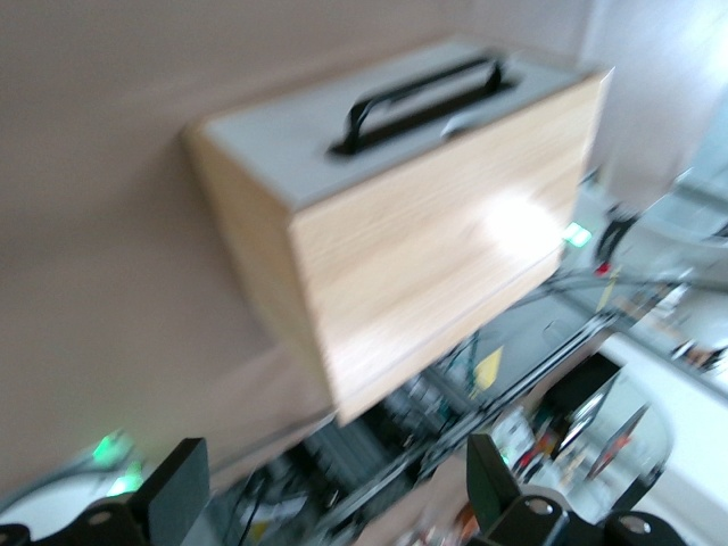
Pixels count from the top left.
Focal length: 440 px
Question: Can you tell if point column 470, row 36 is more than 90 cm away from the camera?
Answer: no

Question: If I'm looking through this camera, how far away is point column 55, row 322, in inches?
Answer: 16.8 in

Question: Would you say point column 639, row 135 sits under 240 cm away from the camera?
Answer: yes

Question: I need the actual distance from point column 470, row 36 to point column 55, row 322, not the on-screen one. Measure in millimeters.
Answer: 577 mm

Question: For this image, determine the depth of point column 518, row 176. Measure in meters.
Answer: 0.420 m

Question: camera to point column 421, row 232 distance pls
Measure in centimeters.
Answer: 37.4 cm

